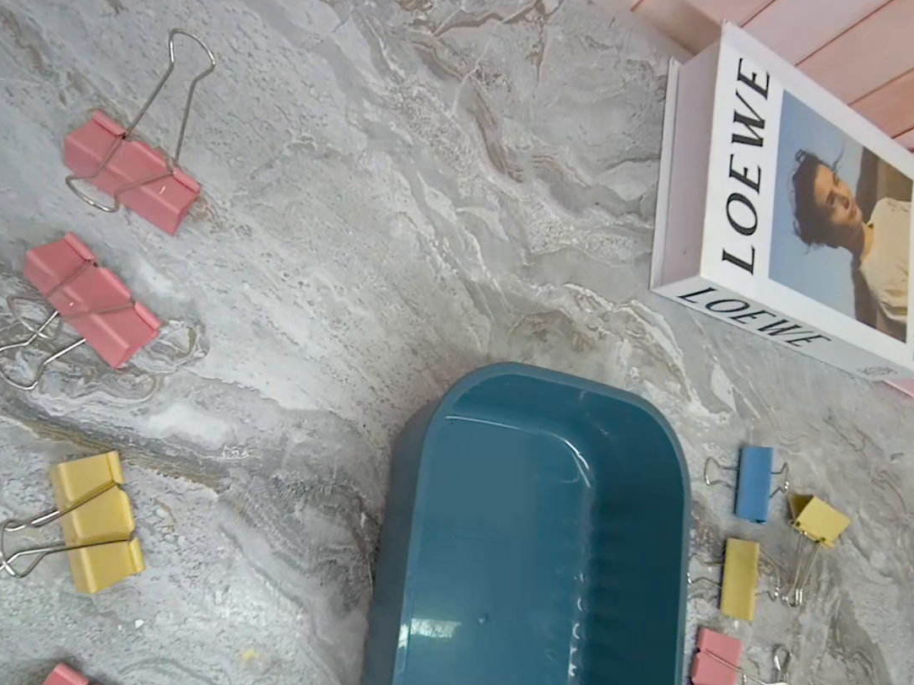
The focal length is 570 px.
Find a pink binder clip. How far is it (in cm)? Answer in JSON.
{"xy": [111, 159], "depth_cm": 24.0}
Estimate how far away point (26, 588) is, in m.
0.232
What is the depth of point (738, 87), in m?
0.377
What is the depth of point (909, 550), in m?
0.509
